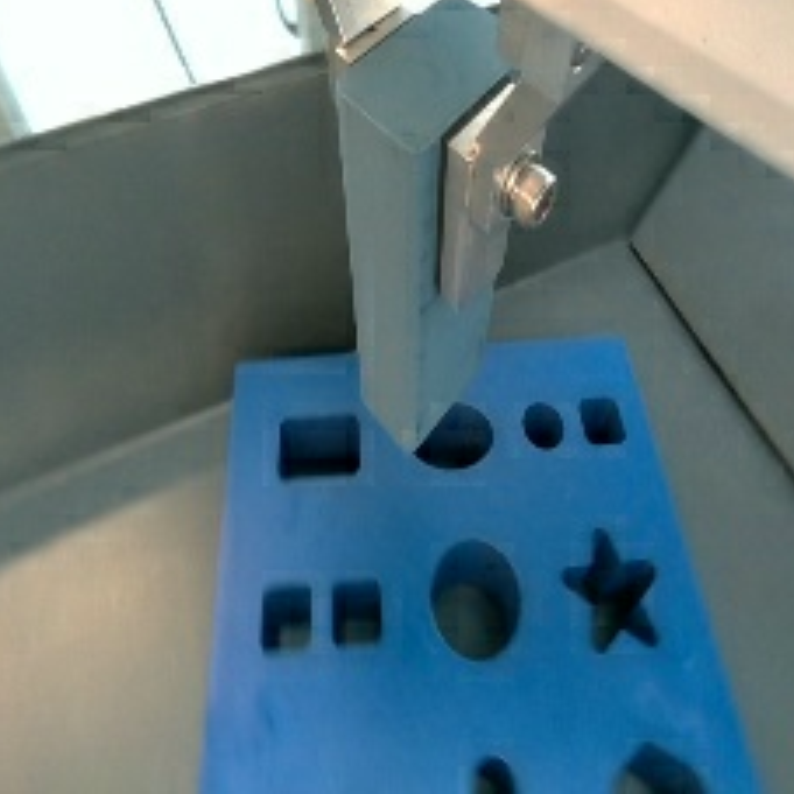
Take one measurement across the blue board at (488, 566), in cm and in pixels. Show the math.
Physical size ≈ 22.4 cm
Edges: (222, 566), (687, 566)
Apparent size = 687 - 222 = 465 px
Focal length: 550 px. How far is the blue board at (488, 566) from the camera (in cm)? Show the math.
Depth = focal length * physical size / apparent size = 550 * 22.4 / 465 = 26.5 cm
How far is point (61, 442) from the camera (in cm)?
32.8
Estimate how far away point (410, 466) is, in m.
0.285
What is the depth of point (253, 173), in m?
0.304
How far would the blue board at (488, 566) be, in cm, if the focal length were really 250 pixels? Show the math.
Depth = focal length * physical size / apparent size = 250 * 22.4 / 465 = 12.0 cm
